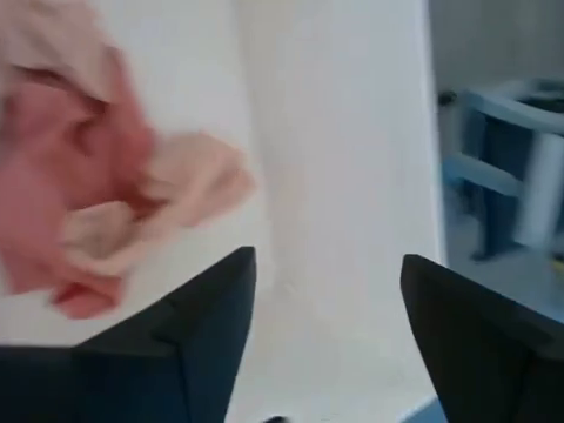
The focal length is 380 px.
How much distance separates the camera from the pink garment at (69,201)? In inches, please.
The depth is 11.9 inches.
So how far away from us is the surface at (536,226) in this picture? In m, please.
It's about 0.859 metres away.
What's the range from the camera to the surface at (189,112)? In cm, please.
It's roughly 35.7 centimetres from the lens.
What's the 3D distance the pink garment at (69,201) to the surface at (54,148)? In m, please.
I'd say 0.042 metres.
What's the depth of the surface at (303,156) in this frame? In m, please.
0.342 metres from the camera.
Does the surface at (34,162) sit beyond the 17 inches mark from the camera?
No
